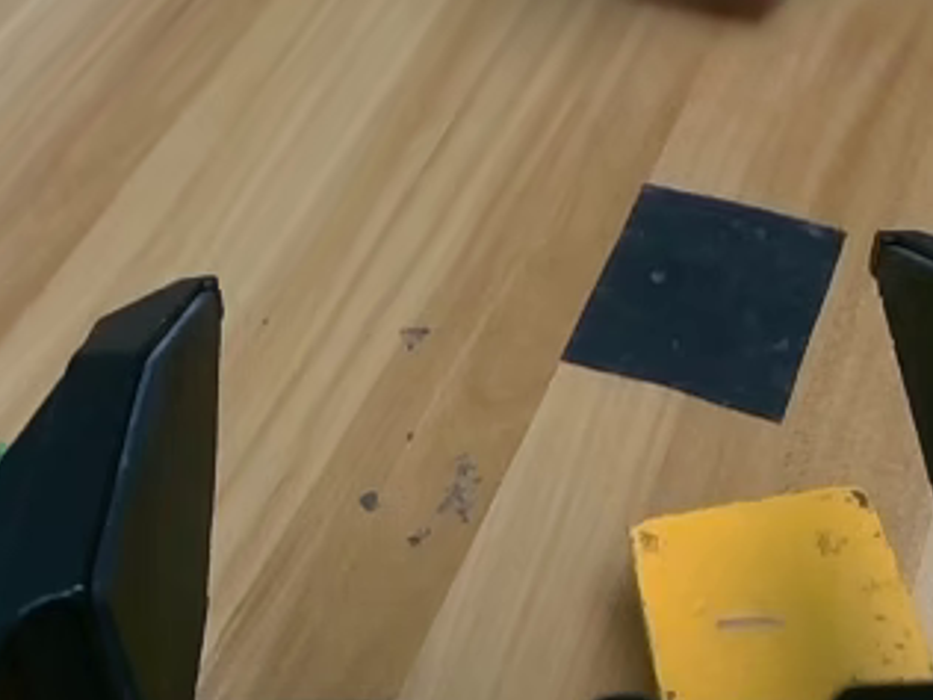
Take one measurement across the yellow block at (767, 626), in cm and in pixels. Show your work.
Actual span: about 4.1 cm
Edges: (649, 647), (914, 601)
Span in pixels = sqrt((914 - 649)^2 + (647 - 601)^2) = 269 px
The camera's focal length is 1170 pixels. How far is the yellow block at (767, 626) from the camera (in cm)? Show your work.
Depth = focal length * actual span / span in pixels = 1170 * 4.1 / 269 = 17.8 cm
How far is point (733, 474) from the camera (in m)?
0.24
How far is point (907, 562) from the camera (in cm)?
21.9
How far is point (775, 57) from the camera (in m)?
0.31
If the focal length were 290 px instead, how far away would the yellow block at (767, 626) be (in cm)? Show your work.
Depth = focal length * actual span / span in pixels = 290 * 4.1 / 269 = 4.4 cm
